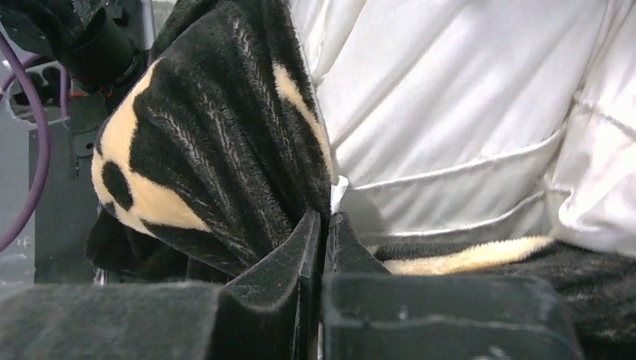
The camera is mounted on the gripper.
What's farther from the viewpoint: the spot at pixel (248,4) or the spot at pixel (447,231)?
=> spot at pixel (248,4)
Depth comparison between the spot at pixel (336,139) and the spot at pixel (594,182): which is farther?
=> spot at pixel (336,139)
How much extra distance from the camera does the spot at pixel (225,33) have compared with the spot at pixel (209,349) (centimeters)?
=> 13.0
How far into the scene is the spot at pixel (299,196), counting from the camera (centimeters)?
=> 15.6
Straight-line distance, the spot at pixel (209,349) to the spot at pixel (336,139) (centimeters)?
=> 11.9
